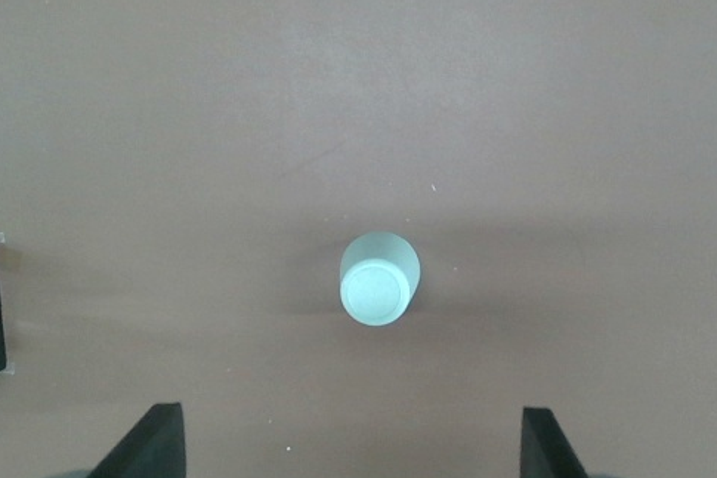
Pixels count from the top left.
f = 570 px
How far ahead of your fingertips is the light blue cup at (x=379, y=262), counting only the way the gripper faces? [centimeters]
~29.8 cm.

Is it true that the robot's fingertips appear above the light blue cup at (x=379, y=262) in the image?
No.

